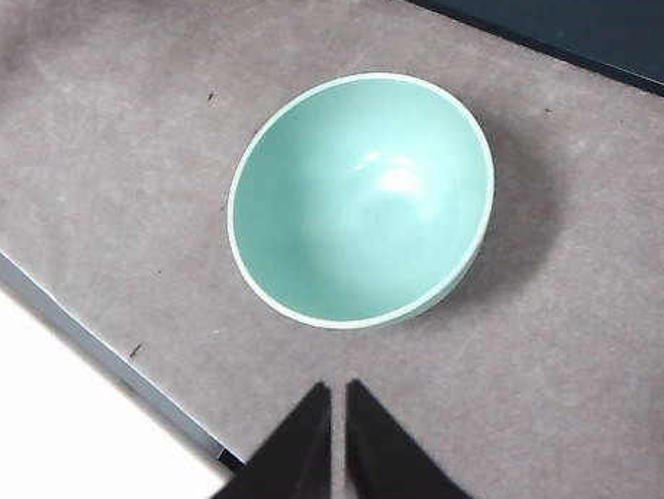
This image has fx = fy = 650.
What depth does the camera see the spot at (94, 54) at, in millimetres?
447
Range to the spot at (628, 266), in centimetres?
29
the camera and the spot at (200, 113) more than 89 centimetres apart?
Nope
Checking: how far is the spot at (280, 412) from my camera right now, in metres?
0.32
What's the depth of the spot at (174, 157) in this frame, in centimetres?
39
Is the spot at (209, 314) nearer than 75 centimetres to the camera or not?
Yep
